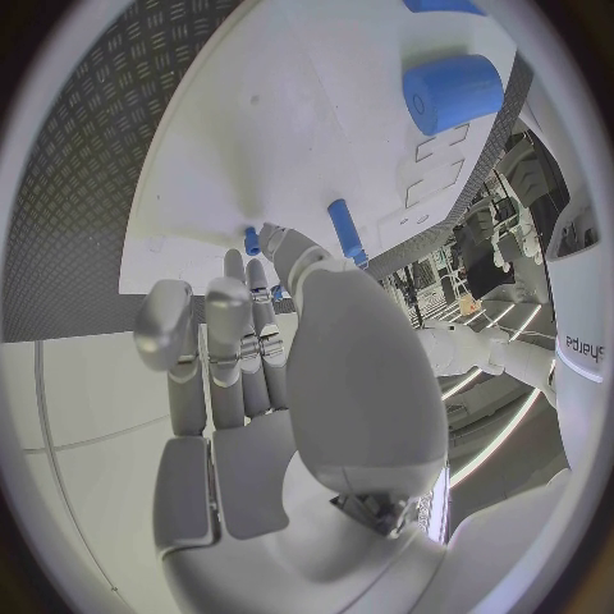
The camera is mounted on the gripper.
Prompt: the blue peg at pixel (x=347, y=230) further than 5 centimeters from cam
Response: Yes

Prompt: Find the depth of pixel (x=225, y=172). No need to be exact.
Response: Approximately 8 centimeters

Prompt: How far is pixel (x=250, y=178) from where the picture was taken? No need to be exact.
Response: Approximately 9 centimeters

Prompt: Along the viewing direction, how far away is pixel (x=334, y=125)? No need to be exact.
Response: Approximately 8 centimeters

